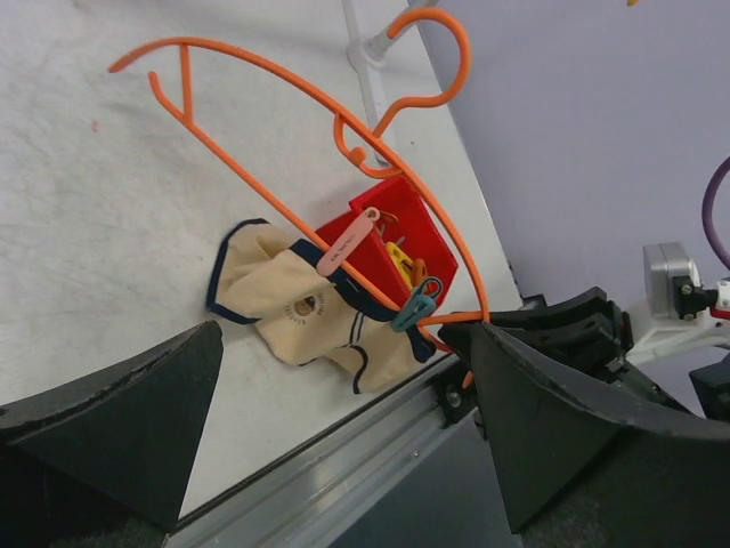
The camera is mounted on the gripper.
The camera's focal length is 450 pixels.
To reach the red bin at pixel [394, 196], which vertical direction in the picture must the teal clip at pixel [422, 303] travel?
up
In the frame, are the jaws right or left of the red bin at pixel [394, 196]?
left
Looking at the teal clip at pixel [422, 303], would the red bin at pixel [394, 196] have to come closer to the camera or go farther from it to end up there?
closer
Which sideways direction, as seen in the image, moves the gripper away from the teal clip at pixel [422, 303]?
left
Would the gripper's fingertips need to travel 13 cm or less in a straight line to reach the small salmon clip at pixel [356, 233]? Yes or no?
No.
